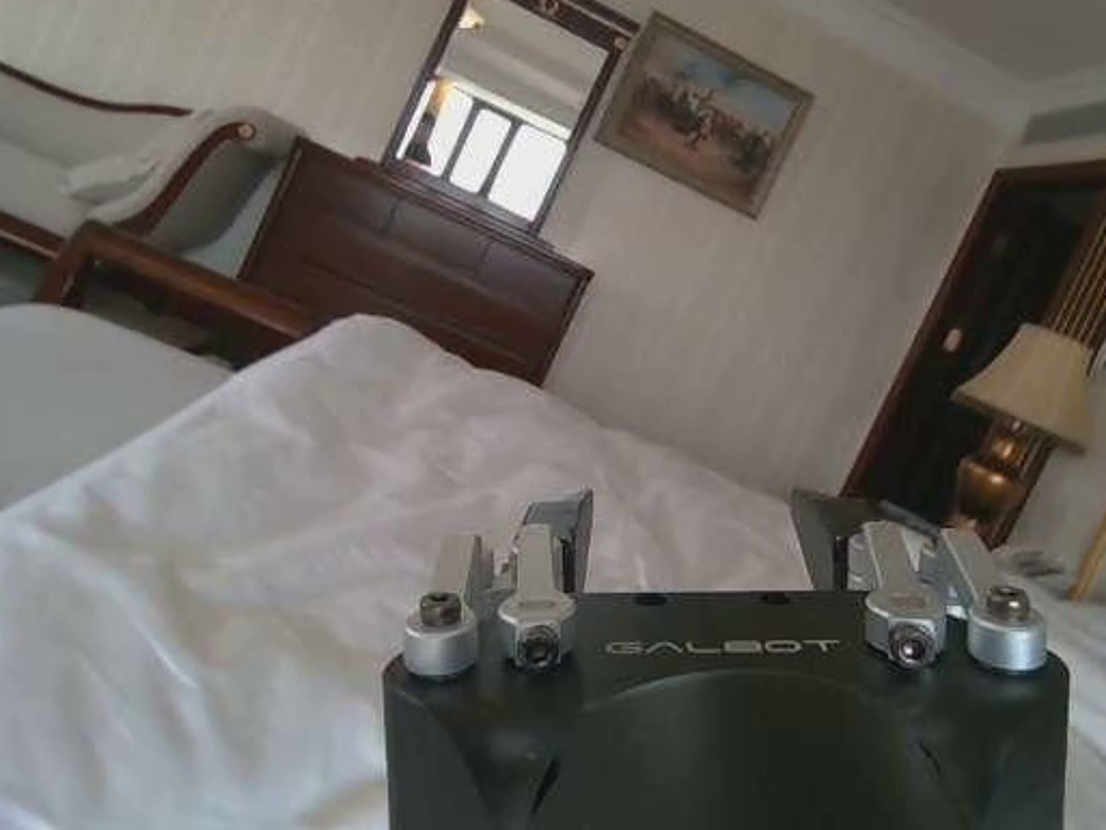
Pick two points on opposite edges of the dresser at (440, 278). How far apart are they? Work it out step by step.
Physical span ≈ 115.0 cm
Endpoints: (271, 206), (564, 332)
Apparent span = √((564 − 271)² + (332 − 206)²) = 319 px
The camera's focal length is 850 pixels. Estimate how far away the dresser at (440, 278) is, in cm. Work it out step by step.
Depth = focal length × physical span ÷ apparent span = 850 × 115.0 ÷ 319 = 306.4 cm
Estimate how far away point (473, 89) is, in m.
3.505
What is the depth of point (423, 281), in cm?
315.5
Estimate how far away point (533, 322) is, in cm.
324.5
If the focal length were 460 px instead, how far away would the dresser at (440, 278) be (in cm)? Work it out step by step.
Depth = focal length × physical span ÷ apparent span = 460 × 115.0 ÷ 319 = 165.8 cm
